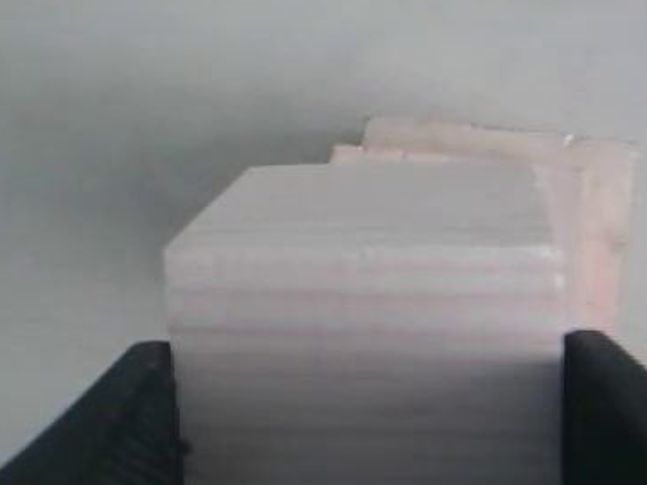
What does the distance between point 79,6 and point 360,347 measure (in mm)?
302

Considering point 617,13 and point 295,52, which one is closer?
point 617,13

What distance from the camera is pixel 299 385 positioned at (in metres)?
0.116

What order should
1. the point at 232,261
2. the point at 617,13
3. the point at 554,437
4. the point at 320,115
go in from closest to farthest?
the point at 554,437 < the point at 232,261 < the point at 617,13 < the point at 320,115

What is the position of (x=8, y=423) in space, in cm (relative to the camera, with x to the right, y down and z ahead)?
(-13.3, 7.5, 39.1)

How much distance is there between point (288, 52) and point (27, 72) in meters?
0.116

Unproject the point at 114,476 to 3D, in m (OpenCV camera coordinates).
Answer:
(-0.021, 0.024, 0.095)

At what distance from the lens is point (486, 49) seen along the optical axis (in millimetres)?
331

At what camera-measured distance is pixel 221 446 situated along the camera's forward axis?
9.2cm

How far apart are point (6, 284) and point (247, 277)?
0.992 ft

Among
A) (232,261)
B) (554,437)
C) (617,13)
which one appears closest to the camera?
(554,437)

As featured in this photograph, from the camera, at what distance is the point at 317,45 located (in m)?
0.347

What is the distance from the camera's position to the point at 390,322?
0.367 ft

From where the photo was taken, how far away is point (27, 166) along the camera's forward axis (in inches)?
15.05

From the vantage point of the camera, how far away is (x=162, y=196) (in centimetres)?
36.8

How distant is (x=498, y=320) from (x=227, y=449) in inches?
1.47

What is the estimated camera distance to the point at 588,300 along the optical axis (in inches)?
9.85

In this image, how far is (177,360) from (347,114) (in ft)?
0.783

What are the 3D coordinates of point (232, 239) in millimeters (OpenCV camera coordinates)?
(-12, 0, 113)

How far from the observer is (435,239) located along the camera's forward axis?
0.110 m

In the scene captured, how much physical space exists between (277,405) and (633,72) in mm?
248

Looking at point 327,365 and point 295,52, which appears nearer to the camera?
point 327,365

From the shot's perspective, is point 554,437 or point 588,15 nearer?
point 554,437
